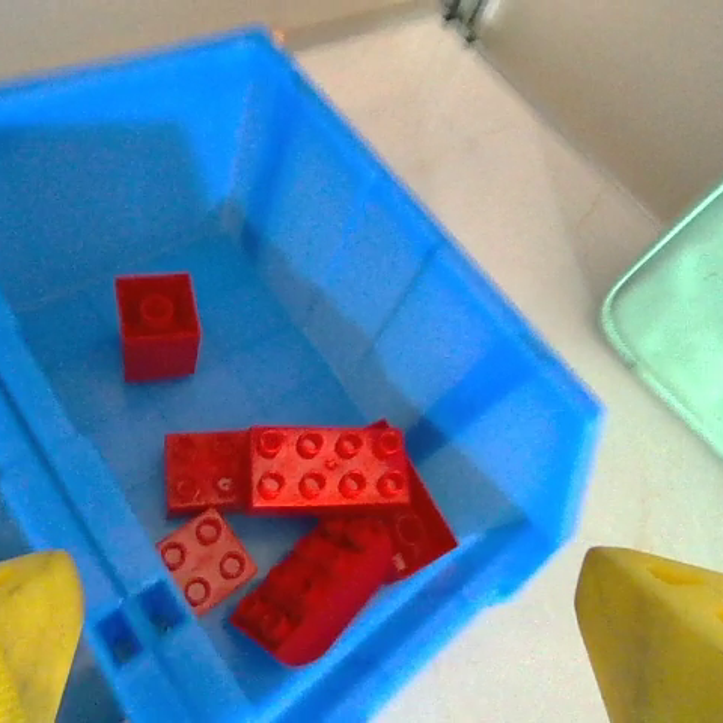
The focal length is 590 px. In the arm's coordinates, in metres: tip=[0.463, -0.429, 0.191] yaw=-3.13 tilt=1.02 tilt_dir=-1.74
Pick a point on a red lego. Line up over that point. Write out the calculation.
Red lego: at (155, 305)
Spot straight below the gripper: (219, 660)
Error right in the image ≈ -0.040 m
Error up in the image ≈ 0.130 m
Image right, in the arm's axes = (cos(yaw), sin(yaw)) = (cos(-3.13), sin(-3.13)) = (-1.000, -0.012)
Image up, in the arm's axes = (-sin(yaw), cos(yaw)) = (0.012, -1.000)
Move = error right × image right + error up × image up = -0.040 × (-1.000, -0.012) + 0.130 × (0.012, -1.000) = (0.042, -0.130) m
Goal = tip + move = (0.463, -0.429) + (0.042, -0.130) = (0.505, -0.559) m
Distance to move = √(0.042² + (-0.130)²) = 0.137 m
Already lined up (within 0.02 m)? 0.137 ≥ 0.02, so no
